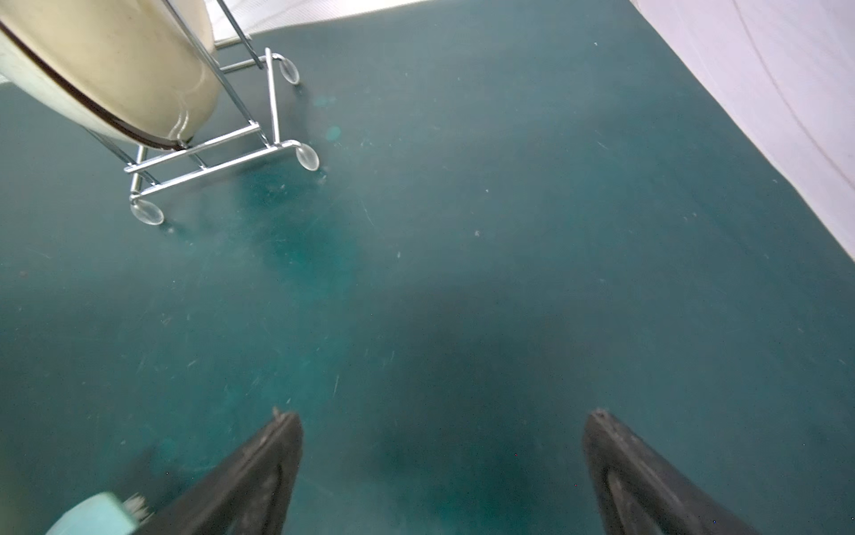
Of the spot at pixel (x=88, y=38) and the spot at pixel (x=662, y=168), the spot at pixel (x=88, y=38) is higher.
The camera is 16.5 centimeters above the work surface.
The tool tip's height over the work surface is 5.8 centimeters.
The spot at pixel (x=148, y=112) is 7.8 centimeters above the work surface.
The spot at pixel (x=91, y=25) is 11.3 centimeters above the work surface.
